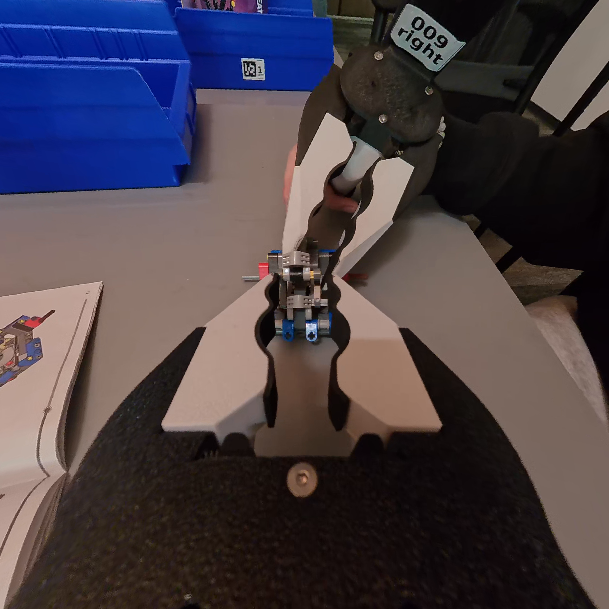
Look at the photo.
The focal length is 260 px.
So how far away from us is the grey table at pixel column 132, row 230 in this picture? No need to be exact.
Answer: 24 cm
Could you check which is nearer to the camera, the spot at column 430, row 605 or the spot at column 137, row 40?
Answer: the spot at column 430, row 605
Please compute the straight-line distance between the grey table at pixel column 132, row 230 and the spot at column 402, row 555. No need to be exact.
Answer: 29 cm
